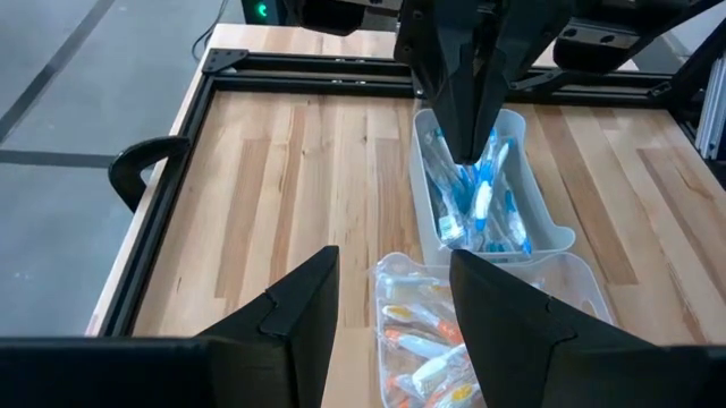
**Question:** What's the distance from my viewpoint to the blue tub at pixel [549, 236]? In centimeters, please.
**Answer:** 38.5 cm

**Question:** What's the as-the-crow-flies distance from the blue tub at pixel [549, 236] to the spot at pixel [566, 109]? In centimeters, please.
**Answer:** 30.5 cm

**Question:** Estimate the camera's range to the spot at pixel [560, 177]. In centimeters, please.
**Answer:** 50.3 cm

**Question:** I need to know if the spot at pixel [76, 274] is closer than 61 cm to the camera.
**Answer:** No

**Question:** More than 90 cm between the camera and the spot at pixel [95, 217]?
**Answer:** Yes

